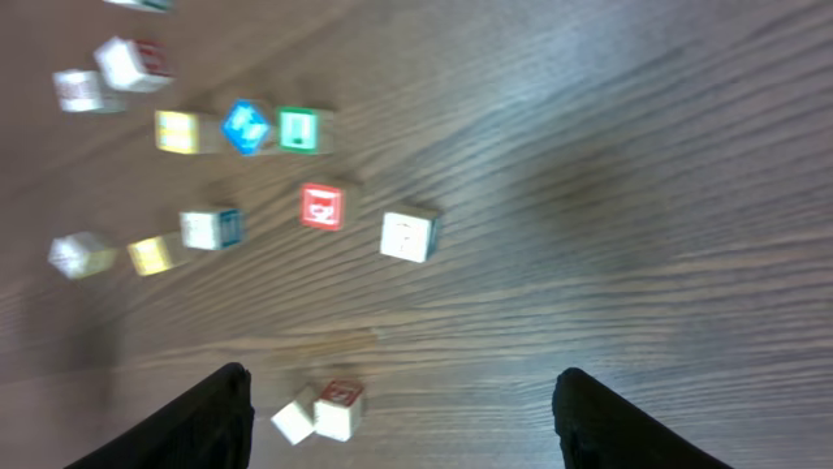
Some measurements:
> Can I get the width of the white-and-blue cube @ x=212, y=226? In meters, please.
0.033 m or so.
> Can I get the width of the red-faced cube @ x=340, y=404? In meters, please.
0.038 m or so.
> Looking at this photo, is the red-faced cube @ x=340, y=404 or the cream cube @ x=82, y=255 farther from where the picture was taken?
Looks like the cream cube.
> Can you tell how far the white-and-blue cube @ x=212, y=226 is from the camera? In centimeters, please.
33.4 cm.
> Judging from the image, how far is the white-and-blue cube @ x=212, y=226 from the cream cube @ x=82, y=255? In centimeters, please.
approx 16.8 cm
